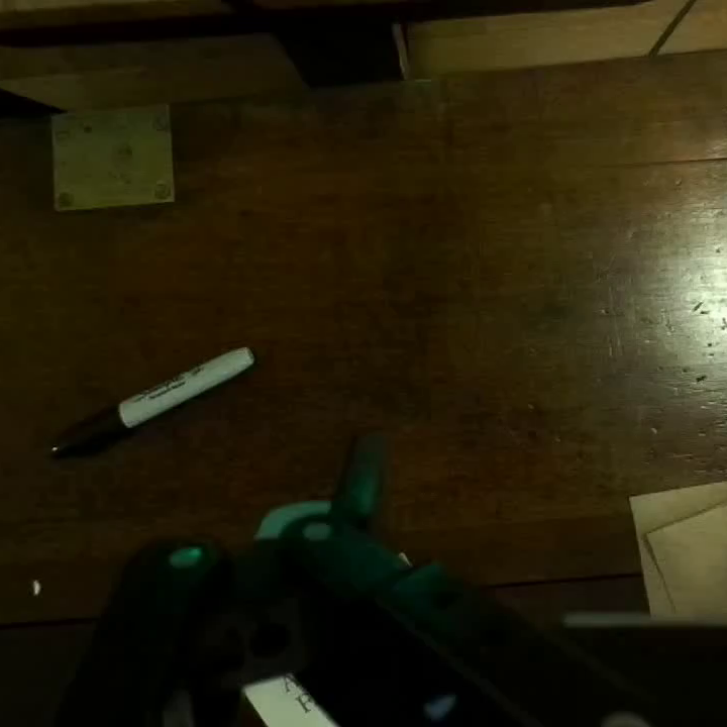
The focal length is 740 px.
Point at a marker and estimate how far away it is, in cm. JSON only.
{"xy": [108, 425], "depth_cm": 46.5}
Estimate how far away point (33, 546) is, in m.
0.475
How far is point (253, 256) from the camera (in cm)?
46.6
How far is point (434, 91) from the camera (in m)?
0.460
